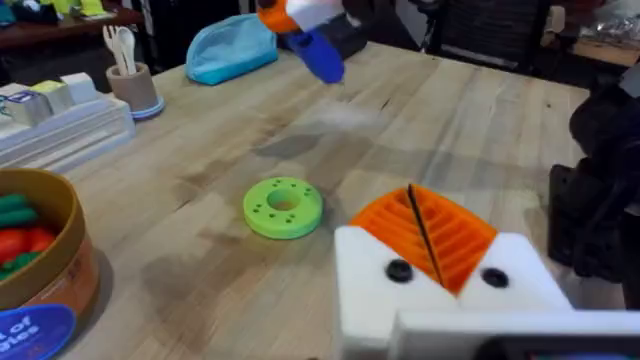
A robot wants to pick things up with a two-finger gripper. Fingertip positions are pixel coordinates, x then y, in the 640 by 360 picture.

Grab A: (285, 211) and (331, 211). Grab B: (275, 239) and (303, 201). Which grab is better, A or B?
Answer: A

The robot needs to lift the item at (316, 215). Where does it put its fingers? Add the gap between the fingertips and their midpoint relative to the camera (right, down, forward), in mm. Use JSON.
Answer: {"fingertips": [[238, 227], [283, 208]], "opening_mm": 57, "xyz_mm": [-61, 38, 402]}

